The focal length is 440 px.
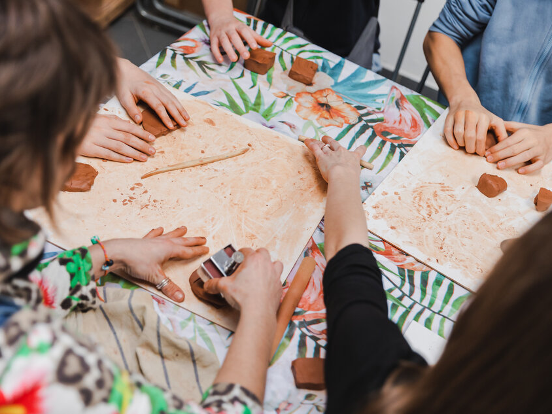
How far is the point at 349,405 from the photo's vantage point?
0.65 meters

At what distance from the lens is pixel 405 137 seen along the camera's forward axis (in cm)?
125

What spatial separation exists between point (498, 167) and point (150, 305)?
955 millimetres

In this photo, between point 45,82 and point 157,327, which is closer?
point 45,82

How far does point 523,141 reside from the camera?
1.20m

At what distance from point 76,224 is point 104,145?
0.67 feet

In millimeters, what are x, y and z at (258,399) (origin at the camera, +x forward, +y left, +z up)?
(727, 30, -319)

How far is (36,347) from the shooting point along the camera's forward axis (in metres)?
0.54

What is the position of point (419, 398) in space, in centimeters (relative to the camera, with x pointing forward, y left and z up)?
(57, -19, -25)

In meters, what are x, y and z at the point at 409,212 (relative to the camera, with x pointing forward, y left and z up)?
(1.07, -0.33, -0.01)

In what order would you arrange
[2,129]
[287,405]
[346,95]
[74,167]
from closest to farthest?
[2,129], [74,167], [287,405], [346,95]

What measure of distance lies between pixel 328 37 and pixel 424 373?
144 centimetres

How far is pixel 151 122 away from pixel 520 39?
3.81 feet

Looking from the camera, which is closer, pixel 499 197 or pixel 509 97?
pixel 499 197

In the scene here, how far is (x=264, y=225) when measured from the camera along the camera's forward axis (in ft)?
3.30

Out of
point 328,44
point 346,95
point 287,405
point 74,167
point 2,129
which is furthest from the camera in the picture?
point 328,44

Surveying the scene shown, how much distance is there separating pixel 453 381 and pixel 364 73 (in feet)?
3.45

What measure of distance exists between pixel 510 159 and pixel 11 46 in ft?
3.81

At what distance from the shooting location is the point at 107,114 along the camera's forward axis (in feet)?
3.72

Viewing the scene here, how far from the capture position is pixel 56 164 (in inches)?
21.7

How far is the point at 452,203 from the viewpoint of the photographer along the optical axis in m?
1.09

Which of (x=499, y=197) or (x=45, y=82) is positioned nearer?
(x=45, y=82)

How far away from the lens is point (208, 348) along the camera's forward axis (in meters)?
0.83
